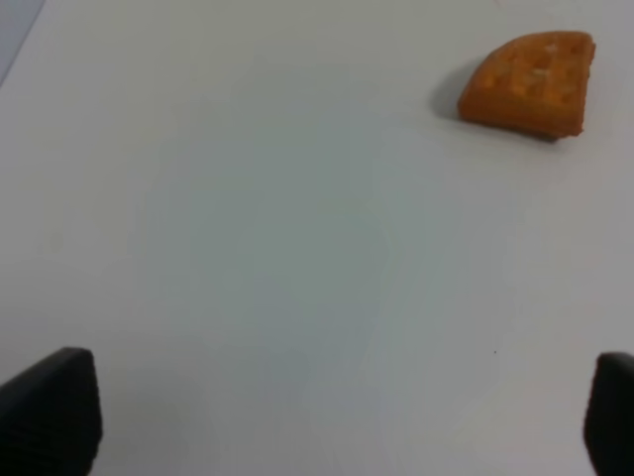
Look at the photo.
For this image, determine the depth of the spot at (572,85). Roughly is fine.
42 centimeters
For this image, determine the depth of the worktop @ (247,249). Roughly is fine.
41 centimeters
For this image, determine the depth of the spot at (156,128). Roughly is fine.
46 centimeters
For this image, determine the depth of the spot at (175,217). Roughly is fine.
42 centimeters
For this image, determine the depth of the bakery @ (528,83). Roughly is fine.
42 centimeters
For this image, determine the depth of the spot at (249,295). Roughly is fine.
39 centimeters
